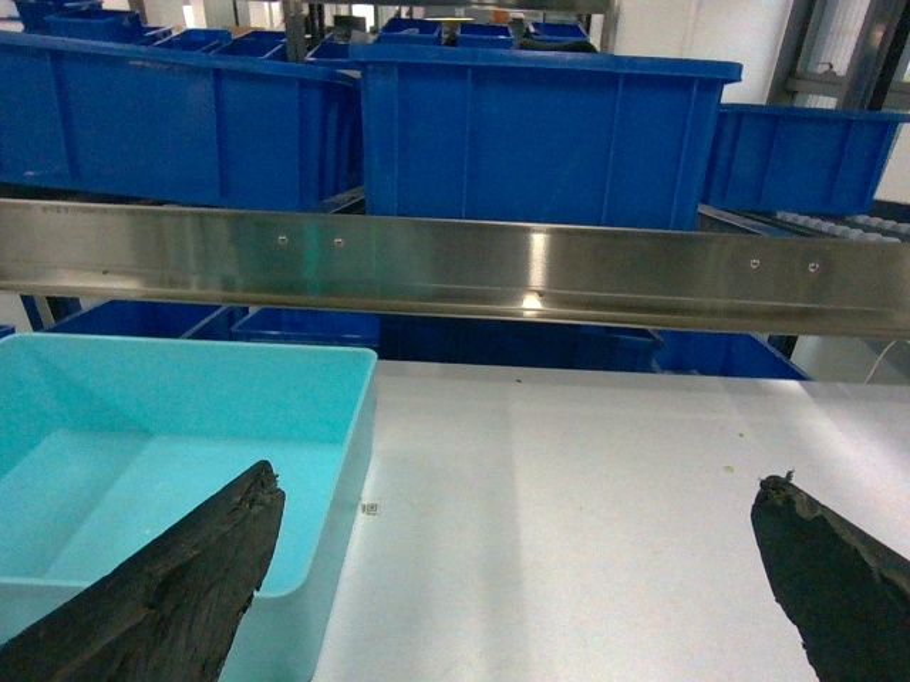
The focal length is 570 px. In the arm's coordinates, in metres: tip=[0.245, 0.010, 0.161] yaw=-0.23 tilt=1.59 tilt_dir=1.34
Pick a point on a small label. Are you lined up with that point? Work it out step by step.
Small label: at (368, 506)
Spot straight below the gripper: below the picture
Offset right in the picture ≈ -0.084 m
Offset up in the picture ≈ 0.266 m
Picture right, in the arm's axes = (cos(yaw), sin(yaw)) = (cos(-0.23), sin(-0.23)) = (0.974, -0.228)
Picture up, in the arm's axes = (-sin(yaw), cos(yaw)) = (0.228, 0.974)
Move = offset right × picture right + offset up × picture up = -0.084 × (0.974, -0.228) + 0.266 × (0.228, 0.974) = (-0.021, 0.278) m
Target = tip + move = (0.245, 0.010) + (-0.021, 0.278) = (0.224, 0.288) m
Distance to move = √((-0.021)² + 0.278²) = 0.279 m
Lined up (within 0.02 m)? 0.279 ≥ 0.02, so no
